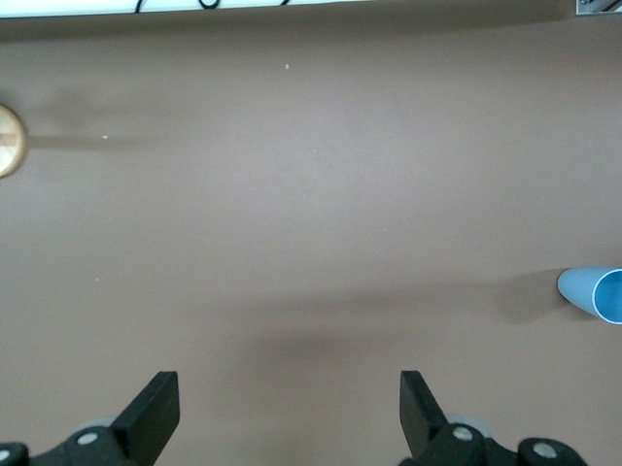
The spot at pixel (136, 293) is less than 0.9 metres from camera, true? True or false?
true
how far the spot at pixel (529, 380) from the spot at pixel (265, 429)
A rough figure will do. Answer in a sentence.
The distance from the spot at pixel (529, 380) to the spot at pixel (265, 429) is 0.46 metres.
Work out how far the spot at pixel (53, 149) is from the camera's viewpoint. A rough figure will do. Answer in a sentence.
The camera depth at the spot at pixel (53, 149) is 0.64 metres.
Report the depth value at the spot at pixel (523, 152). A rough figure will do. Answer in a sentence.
The picture puts the spot at pixel (523, 152) at a depth of 0.61 metres.
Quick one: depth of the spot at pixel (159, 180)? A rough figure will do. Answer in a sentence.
The depth of the spot at pixel (159, 180) is 0.63 metres.
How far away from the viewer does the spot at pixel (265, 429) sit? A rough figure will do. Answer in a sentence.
The depth of the spot at pixel (265, 429) is 0.66 metres.
